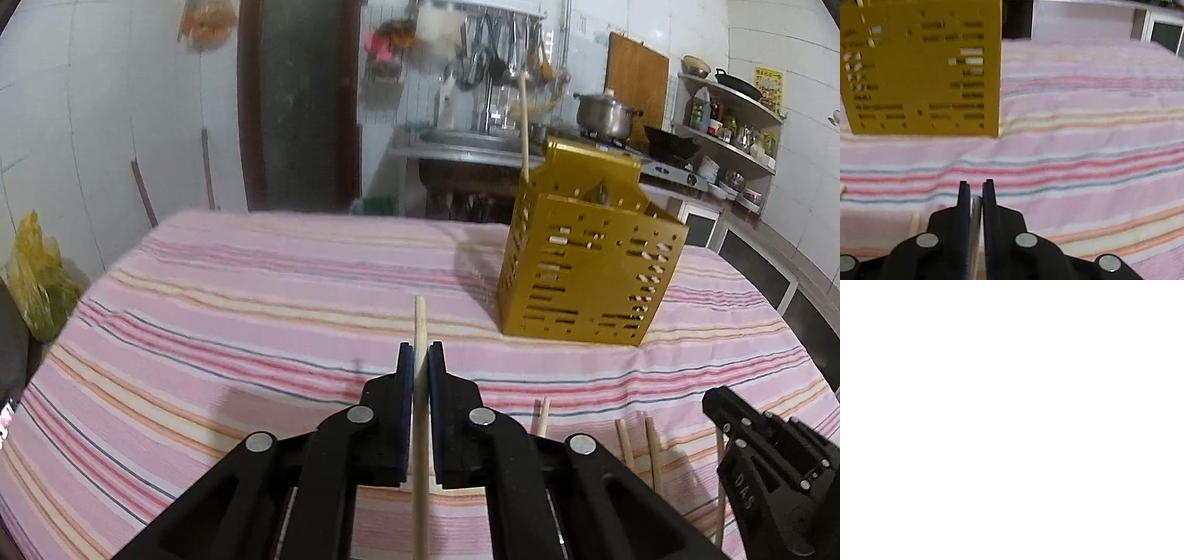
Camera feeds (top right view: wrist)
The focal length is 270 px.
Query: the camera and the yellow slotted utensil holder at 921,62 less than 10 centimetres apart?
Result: No.
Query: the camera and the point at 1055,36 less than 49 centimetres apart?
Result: No.
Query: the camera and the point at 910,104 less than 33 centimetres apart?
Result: Yes.
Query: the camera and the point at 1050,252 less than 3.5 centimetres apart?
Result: No.
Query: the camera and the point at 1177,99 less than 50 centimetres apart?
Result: Yes.
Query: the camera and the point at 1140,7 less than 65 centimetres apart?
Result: No.
